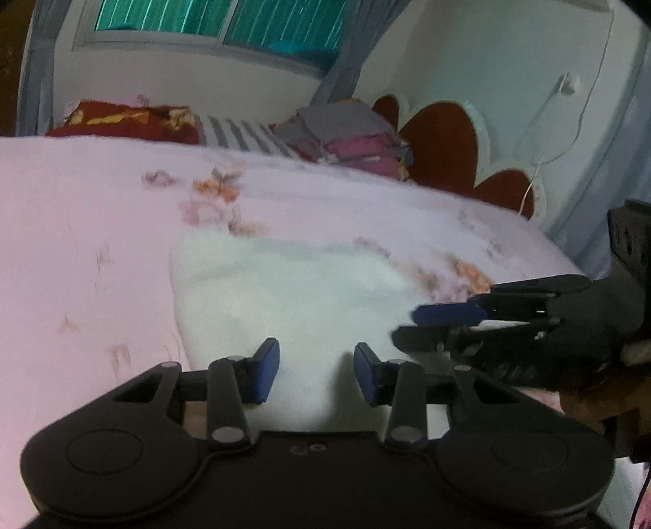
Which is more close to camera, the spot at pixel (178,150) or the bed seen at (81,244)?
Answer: The bed seen at (81,244) is closest.
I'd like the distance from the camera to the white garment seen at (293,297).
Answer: Maybe 19.1 centimetres.
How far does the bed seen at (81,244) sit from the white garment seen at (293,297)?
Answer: ~17.5 centimetres
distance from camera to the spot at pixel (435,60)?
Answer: Estimated at 144.1 centimetres.
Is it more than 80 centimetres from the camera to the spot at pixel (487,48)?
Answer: yes
